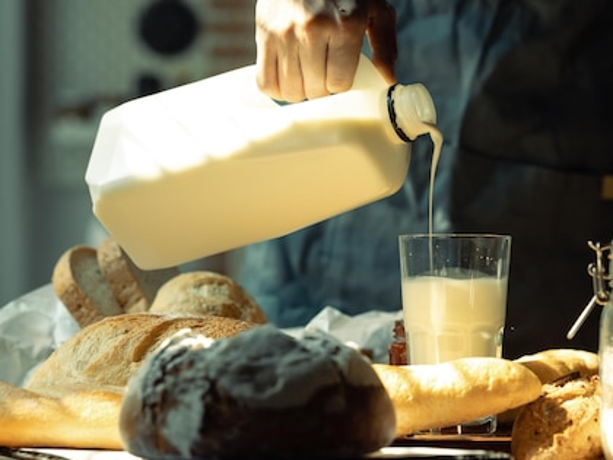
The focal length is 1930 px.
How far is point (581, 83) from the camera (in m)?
2.285
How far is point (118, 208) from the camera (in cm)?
163.6
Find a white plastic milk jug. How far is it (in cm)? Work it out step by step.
Position in the image: (247, 162)
Edge pixels: (89, 192), (434, 121)
Apparent size = √((434 − 89)² + (192 − 121)²) = 352 px
Physical size ≈ 29.6 cm
Depth = focal length × physical size / apparent size = 1930 × 29.6 / 352 = 162.3 cm
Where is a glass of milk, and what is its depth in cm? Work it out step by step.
Position in the image: (454, 300)
Edge pixels: (451, 234), (461, 432)
Apparent size = √((461 − 451)² + (432 − 234)²) = 198 px
Physical size ≈ 15.9 cm
Depth = focal length × physical size / apparent size = 1930 × 15.9 / 198 = 155.0 cm
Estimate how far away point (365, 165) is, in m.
1.600
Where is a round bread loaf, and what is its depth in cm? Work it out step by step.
Position in the image: (254, 399)
Edge pixels: (123, 405), (388, 396)
Apparent size = √((388 − 123)² + (405 − 396)²) = 265 px
Physical size ≈ 16.9 cm
Depth = focal length × physical size / apparent size = 1930 × 16.9 / 265 = 123.1 cm
